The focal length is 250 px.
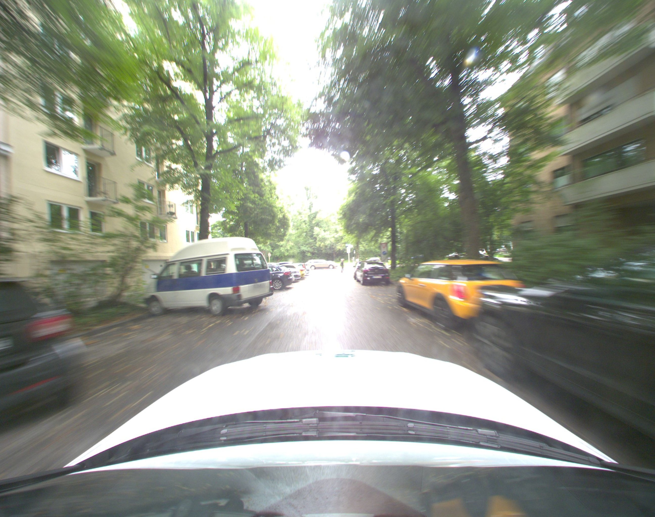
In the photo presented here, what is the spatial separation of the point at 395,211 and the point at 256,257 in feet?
50.5

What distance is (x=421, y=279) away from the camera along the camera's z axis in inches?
246

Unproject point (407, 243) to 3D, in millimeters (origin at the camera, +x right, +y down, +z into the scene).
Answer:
(4789, -845, 15494)

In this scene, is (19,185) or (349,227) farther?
(349,227)

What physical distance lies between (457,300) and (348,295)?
5.53m

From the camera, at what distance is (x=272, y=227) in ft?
66.6

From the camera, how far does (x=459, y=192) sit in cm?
933

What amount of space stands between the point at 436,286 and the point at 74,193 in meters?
17.7

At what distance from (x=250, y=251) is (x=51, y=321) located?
5.27 m

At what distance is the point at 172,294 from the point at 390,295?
7.84 metres

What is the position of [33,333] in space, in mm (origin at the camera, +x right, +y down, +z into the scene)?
(-3058, 773, 2511)

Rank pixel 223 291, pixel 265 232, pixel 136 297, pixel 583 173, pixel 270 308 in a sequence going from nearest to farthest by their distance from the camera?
1. pixel 583 173
2. pixel 223 291
3. pixel 270 308
4. pixel 136 297
5. pixel 265 232

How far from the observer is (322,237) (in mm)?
71205

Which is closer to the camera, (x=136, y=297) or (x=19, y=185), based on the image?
(x=136, y=297)

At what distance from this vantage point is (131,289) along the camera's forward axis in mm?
8442

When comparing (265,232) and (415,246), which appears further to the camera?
(265,232)

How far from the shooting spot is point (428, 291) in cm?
573

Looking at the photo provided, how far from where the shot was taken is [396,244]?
67.9 ft

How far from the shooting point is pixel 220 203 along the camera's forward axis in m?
13.8

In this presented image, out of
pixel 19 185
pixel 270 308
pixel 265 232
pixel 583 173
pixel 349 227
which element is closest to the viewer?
pixel 583 173

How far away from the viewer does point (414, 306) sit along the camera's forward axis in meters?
6.66

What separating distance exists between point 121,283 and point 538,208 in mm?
21341

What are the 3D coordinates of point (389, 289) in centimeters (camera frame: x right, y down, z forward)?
(282, 158, 1203)
